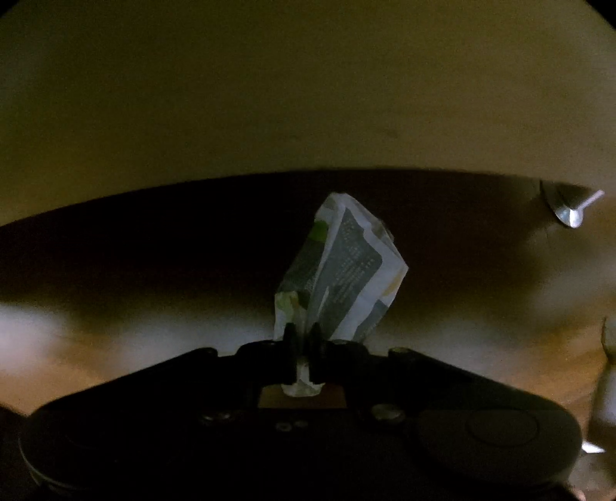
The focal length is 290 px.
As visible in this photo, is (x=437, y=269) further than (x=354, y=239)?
Yes

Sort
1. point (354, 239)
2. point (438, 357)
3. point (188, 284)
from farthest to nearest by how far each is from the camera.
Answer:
point (188, 284) → point (438, 357) → point (354, 239)

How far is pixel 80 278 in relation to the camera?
0.915ft

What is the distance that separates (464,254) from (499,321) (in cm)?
7.7

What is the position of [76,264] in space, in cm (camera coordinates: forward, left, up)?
(28.5, 29.2, -0.2)

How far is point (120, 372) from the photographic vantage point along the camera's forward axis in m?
0.245

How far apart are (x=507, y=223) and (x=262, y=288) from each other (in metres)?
0.265

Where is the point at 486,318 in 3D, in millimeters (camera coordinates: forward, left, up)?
(231, -175, -54)

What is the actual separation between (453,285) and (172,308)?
0.270 m

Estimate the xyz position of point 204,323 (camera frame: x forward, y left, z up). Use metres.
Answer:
(0.252, 0.092, -0.057)

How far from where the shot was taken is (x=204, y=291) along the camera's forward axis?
261mm

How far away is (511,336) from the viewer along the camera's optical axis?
0.222m

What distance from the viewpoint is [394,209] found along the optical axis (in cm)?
26.6

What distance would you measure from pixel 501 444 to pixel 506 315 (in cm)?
25.0

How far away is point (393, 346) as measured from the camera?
23.4 centimetres

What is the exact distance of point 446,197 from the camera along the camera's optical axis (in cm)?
26.5

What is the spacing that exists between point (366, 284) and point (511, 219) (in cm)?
23.1

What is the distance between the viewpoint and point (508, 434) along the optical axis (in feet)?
0.132

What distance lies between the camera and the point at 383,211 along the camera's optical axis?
26.6cm

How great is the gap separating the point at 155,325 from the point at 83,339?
0.382 ft

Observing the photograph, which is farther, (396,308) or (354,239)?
(396,308)

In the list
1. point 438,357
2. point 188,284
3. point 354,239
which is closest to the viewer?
point 354,239
